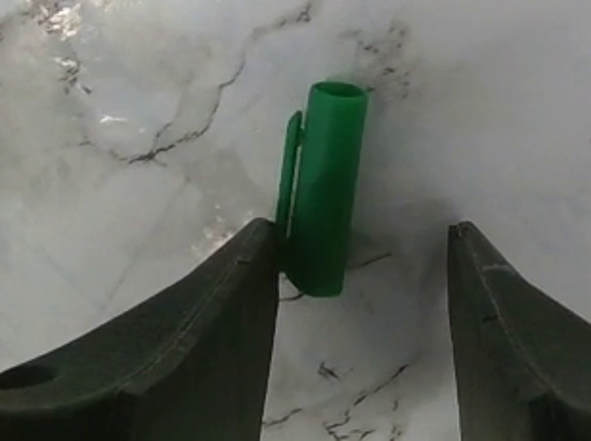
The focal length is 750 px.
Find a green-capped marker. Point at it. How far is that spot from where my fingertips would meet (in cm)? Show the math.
Where the fingertips would meet: pixel (363, 237), depth ≈ 14.9 cm
Green-capped marker: pixel (320, 170), depth ≈ 14.1 cm
Ahead = object depth − fingertip depth = 14.1 − 14.9 = -0.8 cm
Right of the fingertips ≈ -0.8 cm
Down from the fingertips ≈ -1.3 cm
Total distance = √(ahead² + right² + down²) = √((-0.8)² + (-0.8)² + (-1.3)²) = 1.7 cm
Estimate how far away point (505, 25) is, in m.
0.137
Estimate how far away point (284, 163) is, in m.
0.149
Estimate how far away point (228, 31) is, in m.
0.142
